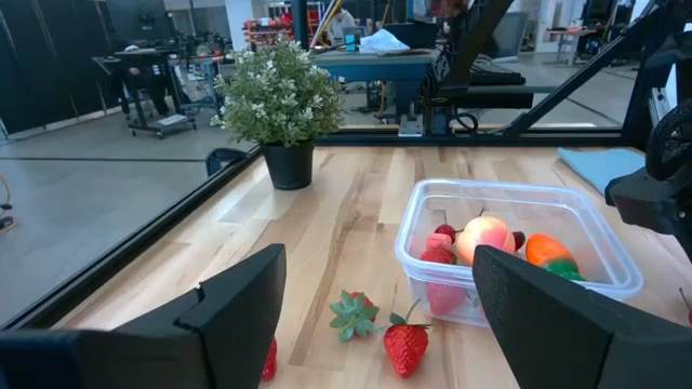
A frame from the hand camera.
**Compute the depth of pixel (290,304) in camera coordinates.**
Around 33.1 cm

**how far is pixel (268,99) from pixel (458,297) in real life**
Around 34.2 cm

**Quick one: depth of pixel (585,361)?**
Around 6.4 cm

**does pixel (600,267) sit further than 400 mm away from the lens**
Nope

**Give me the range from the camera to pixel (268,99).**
Around 46.4 cm

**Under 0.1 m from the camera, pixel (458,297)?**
Nope

